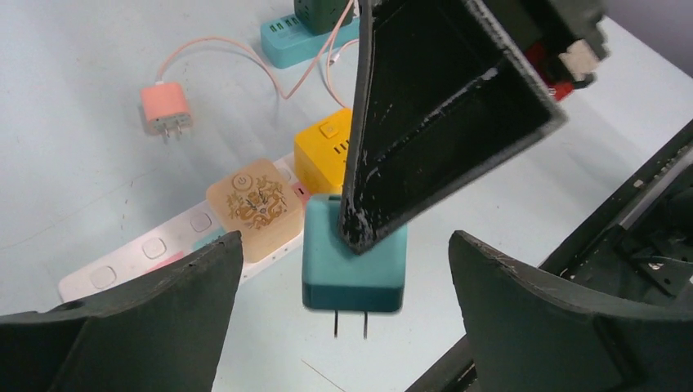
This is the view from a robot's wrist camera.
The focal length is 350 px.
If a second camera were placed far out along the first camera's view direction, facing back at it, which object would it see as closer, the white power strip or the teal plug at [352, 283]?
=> the white power strip
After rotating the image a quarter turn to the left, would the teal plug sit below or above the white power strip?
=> above
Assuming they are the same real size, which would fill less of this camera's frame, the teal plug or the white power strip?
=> the white power strip
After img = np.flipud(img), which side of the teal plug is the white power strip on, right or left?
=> left
